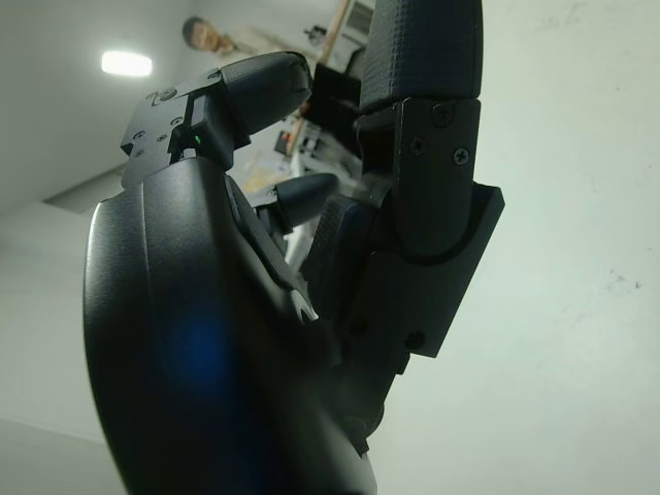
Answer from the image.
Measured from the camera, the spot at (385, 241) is 79 mm away.
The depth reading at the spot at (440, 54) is 70 mm.
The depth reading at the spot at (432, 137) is 71 mm.
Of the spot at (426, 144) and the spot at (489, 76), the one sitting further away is the spot at (489, 76).
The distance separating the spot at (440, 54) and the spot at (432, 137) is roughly 19 mm.
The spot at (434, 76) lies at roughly 70 mm from the camera.
